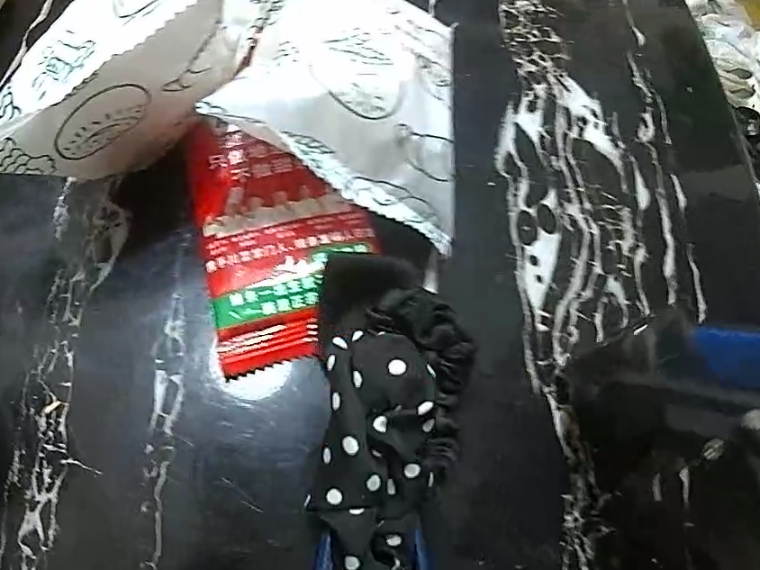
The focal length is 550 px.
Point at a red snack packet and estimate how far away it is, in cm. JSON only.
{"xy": [270, 257], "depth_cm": 16.8}
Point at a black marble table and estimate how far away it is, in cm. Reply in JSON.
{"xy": [604, 185], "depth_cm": 20.8}
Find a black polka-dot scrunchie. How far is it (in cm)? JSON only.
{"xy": [373, 429], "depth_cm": 10.2}
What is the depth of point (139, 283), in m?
0.167
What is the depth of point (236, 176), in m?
0.171
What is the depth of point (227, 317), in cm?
16.5
